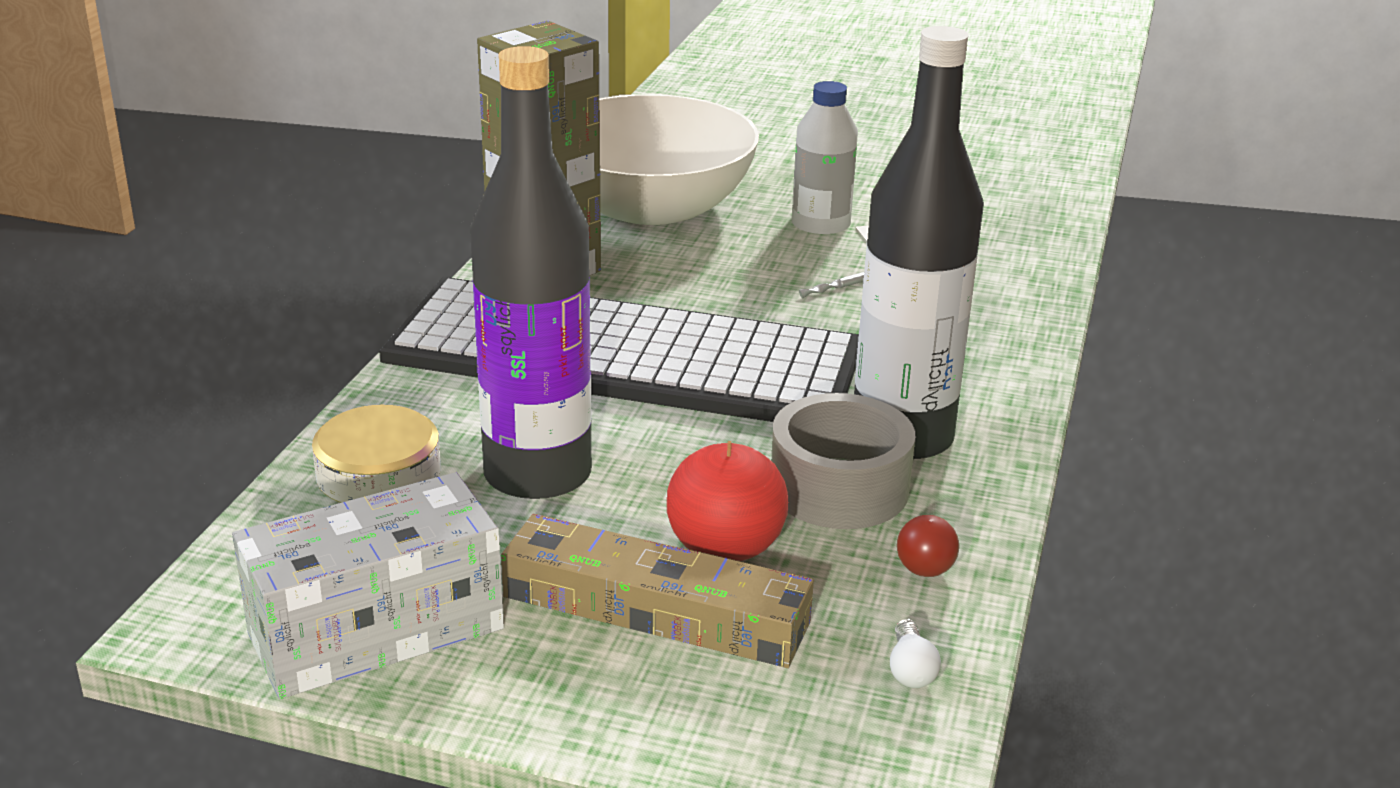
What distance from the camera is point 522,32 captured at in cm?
129.5

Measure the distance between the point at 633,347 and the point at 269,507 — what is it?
310 mm

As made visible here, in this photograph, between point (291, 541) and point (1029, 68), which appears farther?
point (1029, 68)

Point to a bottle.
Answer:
(531,300)

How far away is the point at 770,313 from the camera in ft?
4.37

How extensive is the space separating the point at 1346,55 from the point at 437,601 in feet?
9.81

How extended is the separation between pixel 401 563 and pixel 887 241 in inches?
15.34

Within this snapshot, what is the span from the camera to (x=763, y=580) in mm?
967

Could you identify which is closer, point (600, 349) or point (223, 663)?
point (223, 663)

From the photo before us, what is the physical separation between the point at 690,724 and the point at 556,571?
132mm

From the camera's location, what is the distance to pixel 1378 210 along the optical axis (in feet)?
11.61

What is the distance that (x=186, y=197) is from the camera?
3.49 metres

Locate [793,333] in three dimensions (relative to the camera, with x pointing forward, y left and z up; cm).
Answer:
(126.8, -7.4, 4.8)

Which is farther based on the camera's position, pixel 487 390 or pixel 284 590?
pixel 487 390

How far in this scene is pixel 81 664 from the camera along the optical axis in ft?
3.09

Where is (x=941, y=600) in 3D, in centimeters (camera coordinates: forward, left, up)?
(101.0, -15.2, -13.0)

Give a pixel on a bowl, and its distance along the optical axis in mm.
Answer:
(670,149), 1559 mm

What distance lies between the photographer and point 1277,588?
2.40 metres

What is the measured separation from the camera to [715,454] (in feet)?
3.33
